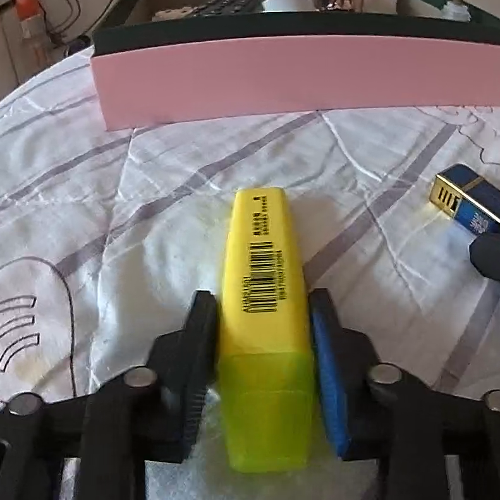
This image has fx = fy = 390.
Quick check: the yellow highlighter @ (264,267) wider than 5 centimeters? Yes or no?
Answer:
No.
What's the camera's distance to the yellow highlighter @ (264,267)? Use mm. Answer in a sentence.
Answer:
The yellow highlighter @ (264,267) is at a depth of 118 millimeters.
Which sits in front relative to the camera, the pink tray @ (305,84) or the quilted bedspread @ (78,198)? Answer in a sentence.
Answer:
Comparing the pink tray @ (305,84) and the quilted bedspread @ (78,198), the smaller distance from the camera belongs to the quilted bedspread.
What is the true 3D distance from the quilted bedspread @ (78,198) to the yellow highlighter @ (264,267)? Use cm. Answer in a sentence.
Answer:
The yellow highlighter @ (264,267) lies at a distance from the quilted bedspread @ (78,198) of about 9.5 centimeters.
